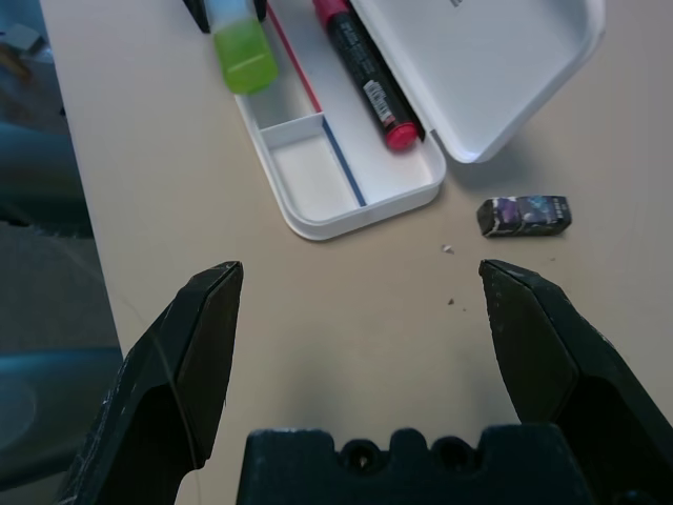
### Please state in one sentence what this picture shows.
The picture shows a black gripper over a pale tabletop, with an open white case holding stationery and a small dark patterned block nearby.

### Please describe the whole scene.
A pale tabletop is seen from above, with the dark jaws of a gripper reaching in from the lower edge. An open white case with compartments lies near the top and contains a dark marker with pinkish-red ends, while a translucent green item is visible at its left side. A small dark patterned block rests on the table to the right, and a darker bluish area is visible beyond the table's left edge.

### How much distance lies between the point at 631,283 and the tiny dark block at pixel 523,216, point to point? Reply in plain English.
They're about 6.4 cm apart.

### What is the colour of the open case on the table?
White

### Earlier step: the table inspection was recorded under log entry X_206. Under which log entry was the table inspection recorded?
The table inspection was recorded under log entry X_206.

